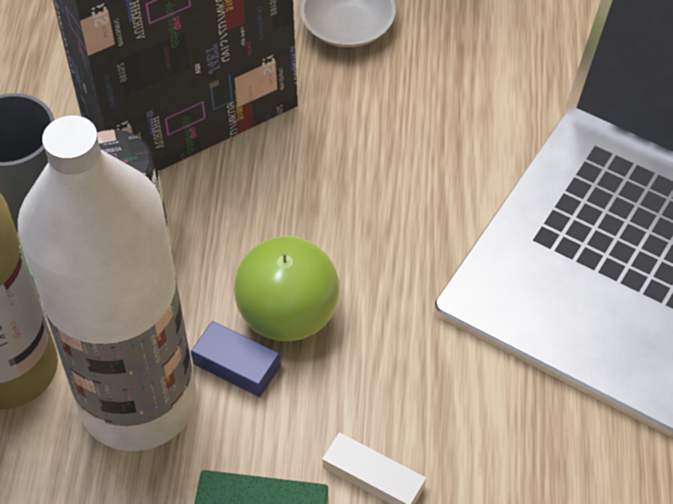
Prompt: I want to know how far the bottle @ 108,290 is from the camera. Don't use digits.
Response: eight hundred fifty-four millimetres

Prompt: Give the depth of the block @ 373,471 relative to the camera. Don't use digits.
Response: one thousand six millimetres

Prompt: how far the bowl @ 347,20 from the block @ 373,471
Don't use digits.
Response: four hundred forty-three millimetres

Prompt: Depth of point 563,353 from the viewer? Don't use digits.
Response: one thousand sixty-two millimetres

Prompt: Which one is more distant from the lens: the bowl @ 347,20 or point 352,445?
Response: the bowl @ 347,20

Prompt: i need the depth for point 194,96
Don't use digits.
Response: one thousand one hundred twenty-six millimetres

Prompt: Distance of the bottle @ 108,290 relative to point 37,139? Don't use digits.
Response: three hundred thirty-two millimetres

